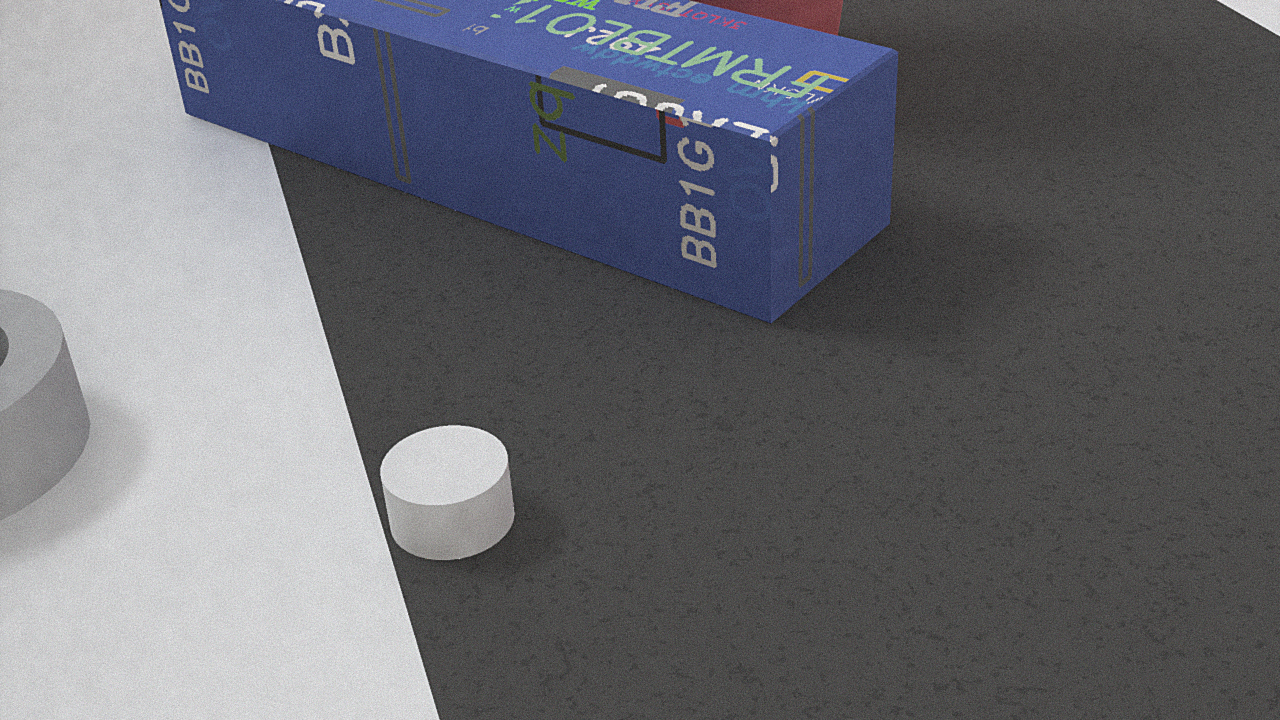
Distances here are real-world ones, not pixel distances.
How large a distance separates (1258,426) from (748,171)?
0.097 metres

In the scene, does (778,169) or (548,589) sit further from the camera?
(778,169)

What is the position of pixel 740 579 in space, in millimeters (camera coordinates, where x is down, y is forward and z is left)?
(33, 236, -15)

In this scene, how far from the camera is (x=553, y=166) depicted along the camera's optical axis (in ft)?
1.011

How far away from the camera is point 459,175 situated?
0.328m

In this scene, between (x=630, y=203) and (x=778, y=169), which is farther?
(x=630, y=203)

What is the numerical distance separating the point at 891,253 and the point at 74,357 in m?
0.160

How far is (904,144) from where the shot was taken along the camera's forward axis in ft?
1.151

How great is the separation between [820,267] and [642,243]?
0.035 m

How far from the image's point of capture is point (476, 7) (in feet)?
1.069

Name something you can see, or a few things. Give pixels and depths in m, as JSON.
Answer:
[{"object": "box", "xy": [576, 124], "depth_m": 0.298}]

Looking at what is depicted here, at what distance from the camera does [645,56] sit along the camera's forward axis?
0.301 metres

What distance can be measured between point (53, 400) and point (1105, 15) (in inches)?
11.01

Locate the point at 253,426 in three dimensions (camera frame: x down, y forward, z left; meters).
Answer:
(0.012, 0.275, 0.068)

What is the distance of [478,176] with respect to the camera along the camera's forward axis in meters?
0.324

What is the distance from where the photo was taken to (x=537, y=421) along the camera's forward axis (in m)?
0.272

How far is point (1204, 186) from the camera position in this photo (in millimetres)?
328

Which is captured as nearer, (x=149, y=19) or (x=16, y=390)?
(x=16, y=390)
